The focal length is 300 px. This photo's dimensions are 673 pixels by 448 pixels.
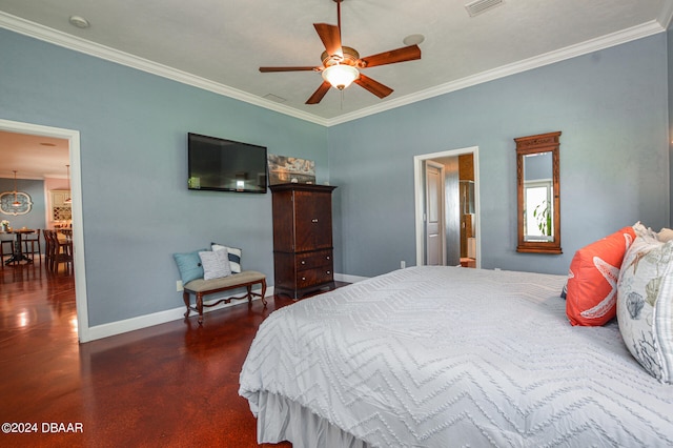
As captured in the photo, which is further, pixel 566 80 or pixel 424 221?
pixel 424 221

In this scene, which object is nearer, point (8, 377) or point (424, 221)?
point (8, 377)

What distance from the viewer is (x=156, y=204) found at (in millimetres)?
3469

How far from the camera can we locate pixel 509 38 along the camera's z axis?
3088 millimetres

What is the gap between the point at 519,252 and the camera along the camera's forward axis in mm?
3688

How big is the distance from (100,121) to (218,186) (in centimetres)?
136

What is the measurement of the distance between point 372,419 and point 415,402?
20 cm

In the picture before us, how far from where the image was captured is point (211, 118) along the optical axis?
3975 mm

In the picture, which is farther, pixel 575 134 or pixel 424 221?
pixel 424 221

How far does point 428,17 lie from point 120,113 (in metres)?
3.27

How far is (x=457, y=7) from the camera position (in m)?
2.61

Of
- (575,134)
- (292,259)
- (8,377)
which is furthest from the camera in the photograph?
(292,259)

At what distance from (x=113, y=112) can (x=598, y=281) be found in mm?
4195

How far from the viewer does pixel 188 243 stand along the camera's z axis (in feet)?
12.2

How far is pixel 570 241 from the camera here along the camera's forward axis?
11.1 feet

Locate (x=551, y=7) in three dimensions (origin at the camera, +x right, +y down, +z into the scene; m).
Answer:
(1.89, -1.90, 2.63)

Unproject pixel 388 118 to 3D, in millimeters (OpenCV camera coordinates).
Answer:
(839, -1703, 4832)

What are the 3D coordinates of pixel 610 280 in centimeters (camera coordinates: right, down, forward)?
(110, 23, 121)

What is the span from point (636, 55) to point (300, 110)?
413 cm

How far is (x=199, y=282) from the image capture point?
342 centimetres

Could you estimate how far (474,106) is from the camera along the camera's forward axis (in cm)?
399

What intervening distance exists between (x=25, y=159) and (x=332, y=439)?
33.6ft

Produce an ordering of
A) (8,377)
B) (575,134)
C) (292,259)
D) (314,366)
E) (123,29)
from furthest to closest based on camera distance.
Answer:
(292,259) > (575,134) > (123,29) > (8,377) > (314,366)
